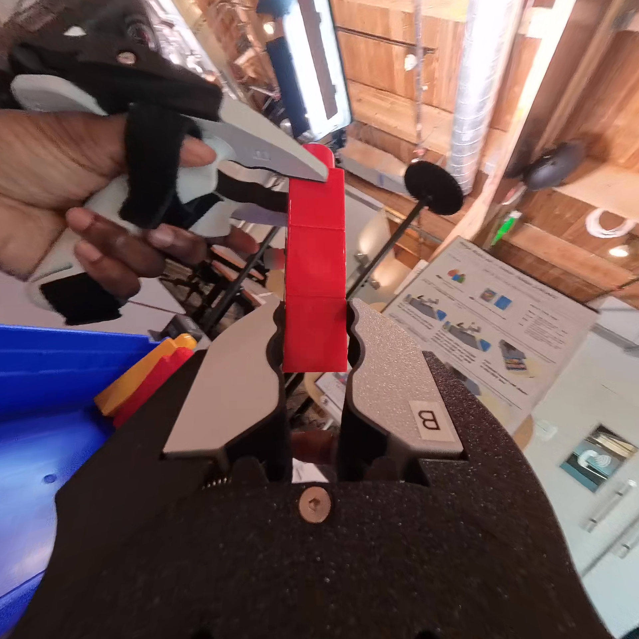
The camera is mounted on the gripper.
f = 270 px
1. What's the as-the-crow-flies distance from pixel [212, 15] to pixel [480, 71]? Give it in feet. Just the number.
14.1
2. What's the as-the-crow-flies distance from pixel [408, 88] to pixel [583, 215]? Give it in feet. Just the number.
8.0
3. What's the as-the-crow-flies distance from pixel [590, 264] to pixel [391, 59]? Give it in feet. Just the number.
11.0
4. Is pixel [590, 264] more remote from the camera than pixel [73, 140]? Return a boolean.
True
